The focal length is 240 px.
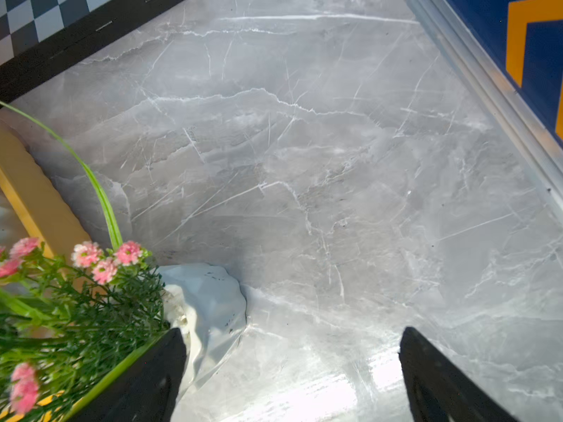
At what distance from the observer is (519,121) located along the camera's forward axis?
0.816ft

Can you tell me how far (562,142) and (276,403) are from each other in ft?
1.23

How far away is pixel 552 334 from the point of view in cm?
17.9

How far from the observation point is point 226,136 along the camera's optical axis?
26.5 centimetres

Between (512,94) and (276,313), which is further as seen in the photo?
(512,94)

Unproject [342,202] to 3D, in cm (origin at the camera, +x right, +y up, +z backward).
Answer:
(6.0, 0.8, -22.8)

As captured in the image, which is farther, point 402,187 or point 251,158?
point 251,158

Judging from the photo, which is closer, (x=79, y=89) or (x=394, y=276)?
(x=394, y=276)

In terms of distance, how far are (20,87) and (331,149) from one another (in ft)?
1.38

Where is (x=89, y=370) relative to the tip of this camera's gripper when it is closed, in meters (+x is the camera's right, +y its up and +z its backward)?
(-0.095, -0.022, -0.022)

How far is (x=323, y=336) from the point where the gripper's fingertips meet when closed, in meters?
0.13

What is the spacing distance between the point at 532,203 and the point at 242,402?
304 millimetres

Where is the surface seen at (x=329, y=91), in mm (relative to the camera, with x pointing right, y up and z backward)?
(52, 120, -250)

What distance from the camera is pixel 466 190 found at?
8.18 inches

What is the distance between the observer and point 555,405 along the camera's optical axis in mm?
172

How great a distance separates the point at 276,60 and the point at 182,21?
5.63 inches

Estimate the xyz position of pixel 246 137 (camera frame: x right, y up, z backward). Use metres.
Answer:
(-0.037, 0.075, -0.260)

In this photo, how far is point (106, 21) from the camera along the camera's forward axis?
11.76 inches

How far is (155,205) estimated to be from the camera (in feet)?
0.88

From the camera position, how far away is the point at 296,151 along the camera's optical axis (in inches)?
9.70

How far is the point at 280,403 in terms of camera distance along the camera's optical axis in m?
0.21

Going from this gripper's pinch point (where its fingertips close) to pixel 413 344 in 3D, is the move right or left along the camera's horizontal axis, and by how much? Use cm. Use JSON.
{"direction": "right", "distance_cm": 4.3}

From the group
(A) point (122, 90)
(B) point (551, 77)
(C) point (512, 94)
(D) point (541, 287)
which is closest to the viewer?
(D) point (541, 287)

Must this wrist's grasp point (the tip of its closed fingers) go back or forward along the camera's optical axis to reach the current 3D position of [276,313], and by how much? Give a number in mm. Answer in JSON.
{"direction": "forward", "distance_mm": 128}

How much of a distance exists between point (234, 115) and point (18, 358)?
234mm

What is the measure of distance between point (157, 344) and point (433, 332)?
210 mm

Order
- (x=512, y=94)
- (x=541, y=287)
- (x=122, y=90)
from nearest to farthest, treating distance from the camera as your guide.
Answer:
(x=541, y=287), (x=512, y=94), (x=122, y=90)
